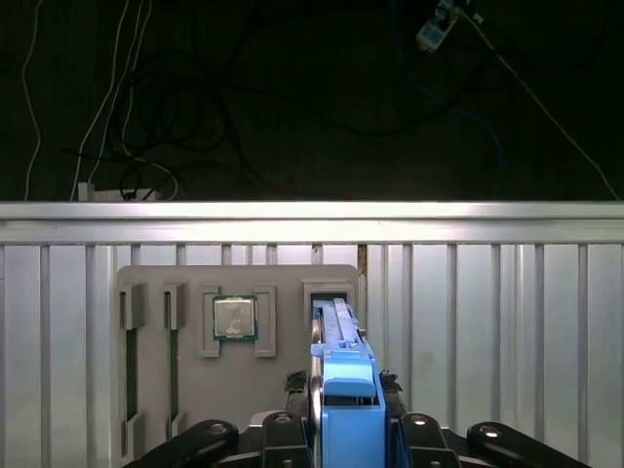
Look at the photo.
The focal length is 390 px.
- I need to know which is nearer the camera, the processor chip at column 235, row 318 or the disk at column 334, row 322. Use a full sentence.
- Looking at the processor chip at column 235, row 318 and the disk at column 334, row 322, the camera sits closer to the disk.
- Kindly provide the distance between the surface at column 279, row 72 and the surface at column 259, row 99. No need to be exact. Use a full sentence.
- The direct distance between the surface at column 279, row 72 and the surface at column 259, row 99 works out to 10 centimeters.
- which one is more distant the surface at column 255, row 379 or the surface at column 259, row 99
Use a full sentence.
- Of the surface at column 255, row 379 and the surface at column 259, row 99, the more remote from the camera is the surface at column 259, row 99.
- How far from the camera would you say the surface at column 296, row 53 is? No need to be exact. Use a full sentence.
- The distance between the lens and the surface at column 296, row 53 is 116 centimeters.
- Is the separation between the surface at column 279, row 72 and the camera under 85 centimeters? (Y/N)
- N.
